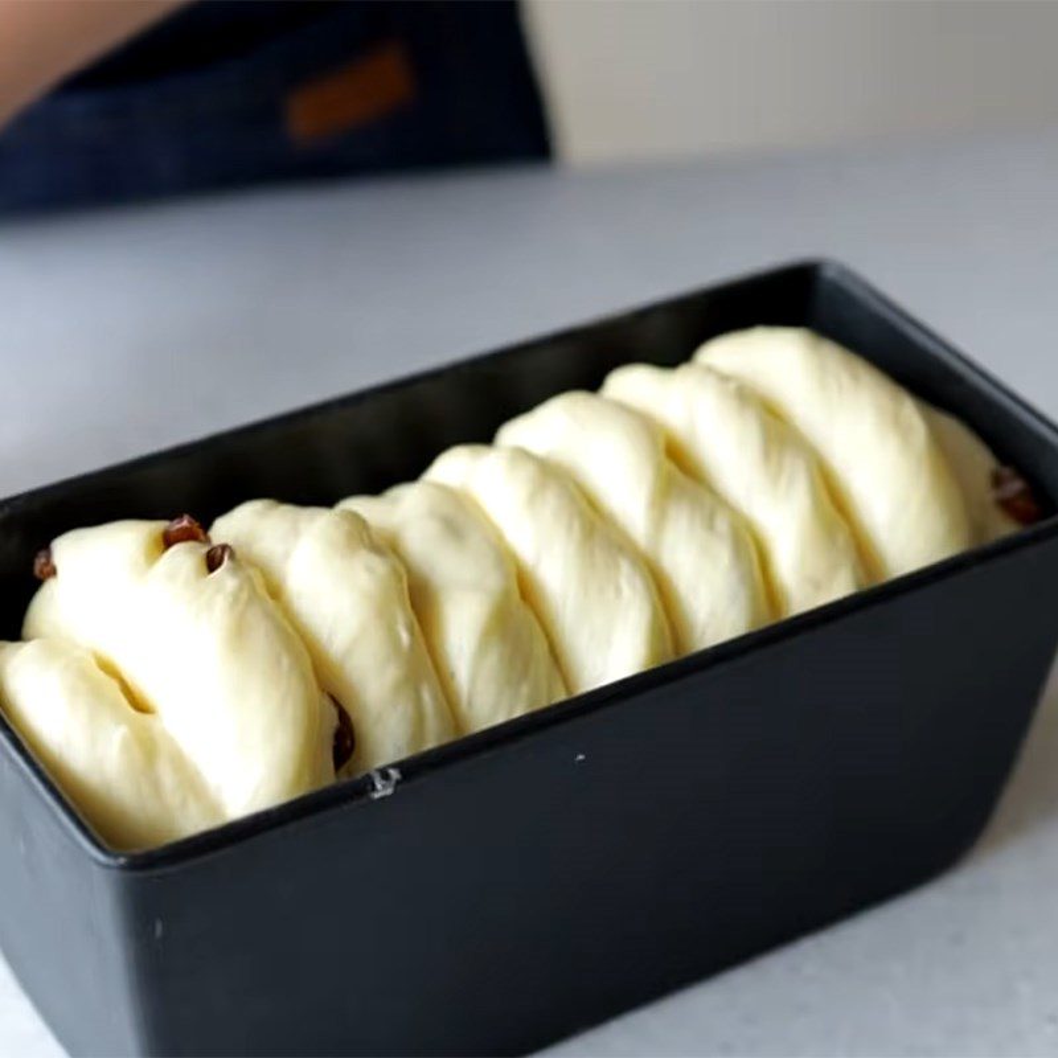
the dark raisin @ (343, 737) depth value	25 inches
